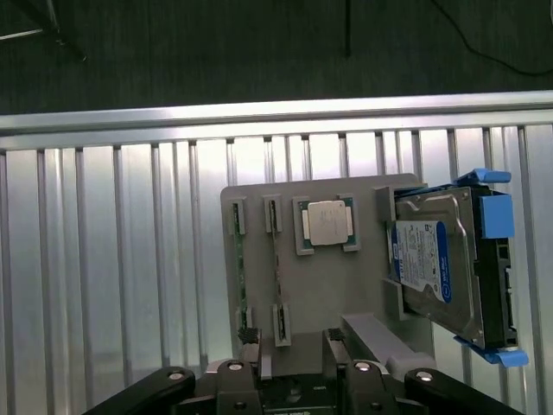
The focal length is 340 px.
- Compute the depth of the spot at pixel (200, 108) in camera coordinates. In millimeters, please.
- 360 millimeters
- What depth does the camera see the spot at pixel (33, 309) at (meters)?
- 0.346 meters
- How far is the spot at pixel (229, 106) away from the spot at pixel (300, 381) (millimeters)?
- 282 millimeters
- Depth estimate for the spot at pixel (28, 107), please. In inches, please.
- 46.1 inches
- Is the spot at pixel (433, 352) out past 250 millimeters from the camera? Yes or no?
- yes
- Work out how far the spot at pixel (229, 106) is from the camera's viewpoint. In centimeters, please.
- 36.1 centimeters
